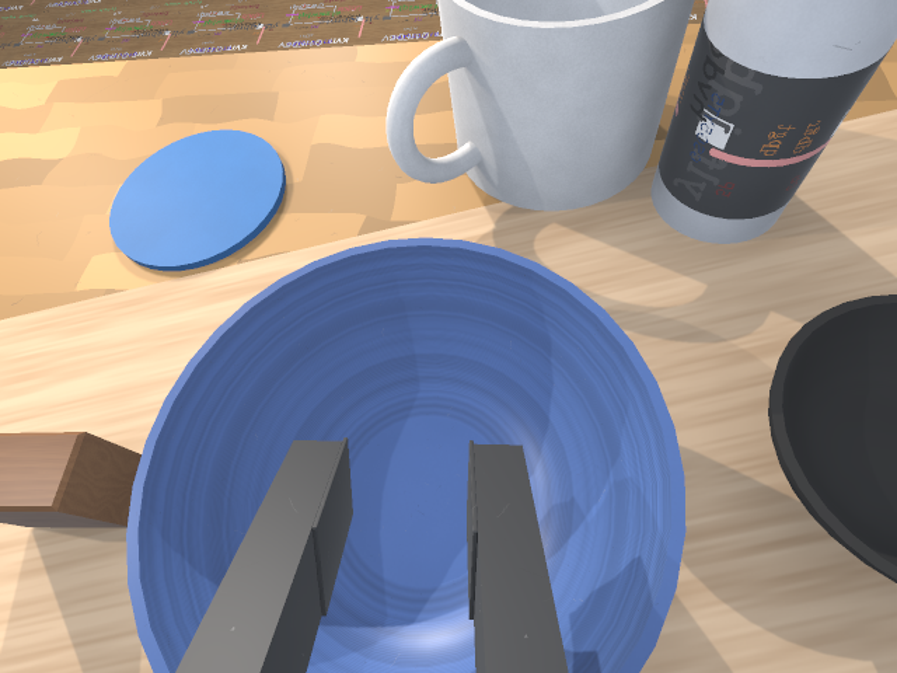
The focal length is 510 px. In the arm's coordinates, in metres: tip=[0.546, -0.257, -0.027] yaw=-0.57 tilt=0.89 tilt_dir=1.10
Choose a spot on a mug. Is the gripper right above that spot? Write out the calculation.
Mug: pixel (544, 96)
Going straight down, the gripper lands at: (436, 510)
Error right in the image ~ 0.042 m
Error up in the image ~ 0.128 m
Image right, in the arm's axes = (cos(yaw), sin(yaw)) = (cos(-0.57), sin(-0.57)) = (0.842, -0.540)
Image up, in the arm's axes = (-sin(yaw), cos(yaw)) = (0.540, 0.842)
Move = error right * image right + error up * image up = 0.042 * (0.842, -0.540) + 0.128 * (0.540, 0.842) = (0.104, 0.085) m
Target = tip + move = (0.546, -0.257) + (0.104, 0.085) = (0.650, -0.172) m
Length of the move = sqrt(0.104**2 + 0.085**2) = 0.134 m
Lined up (within 0.02 m)? 0.134 >= 0.02, so no
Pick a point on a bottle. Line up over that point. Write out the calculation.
Bottle: pixel (763, 108)
Going straight down, the gripper lands at: (436, 510)
Error right in the image ~ 0.106 m
Error up in the image ~ 0.106 m
Image right, in the arm's axes = (cos(yaw), sin(yaw)) = (cos(-0.57), sin(-0.57)) = (0.842, -0.540)
Image up, in the arm's axes = (-sin(yaw), cos(yaw)) = (0.540, 0.842)
Move = error right * image right + error up * image up = 0.106 * (0.842, -0.540) + 0.106 * (0.540, 0.842) = (0.146, 0.032) m
Target = tip + move = (0.546, -0.257) + (0.146, 0.032) = (0.692, -0.225) m
Length of the move = sqrt(0.146**2 + 0.032**2) = 0.149 m
Lined up before the move (within 0.02 m)? 0.149 >= 0.02, so no
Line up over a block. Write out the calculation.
Block: pixel (65, 480)
Going straight down, the gripper lands at: (436, 510)
Error right in the image ~ -0.108 m
Error up in the image ~ 0.003 m
Image right, in the arm's axes = (cos(yaw), sin(yaw)) = (cos(-0.57), sin(-0.57)) = (0.842, -0.540)
Image up, in the arm's axes = (-sin(yaw), cos(yaw)) = (0.540, 0.842)
Move = error right * image right + error up * image up = -0.108 * (0.842, -0.540) + 0.003 * (0.540, 0.842) = (-0.089, 0.061) m
Target = tip + move = (0.546, -0.257) + (-0.089, 0.061) = (0.457, -0.196) m
Length of the move = sqrt((-0.089)**2 + 0.061**2) = 0.108 m
Lined up before the move (within 0.02 m)? 0.108 >= 0.02, so no
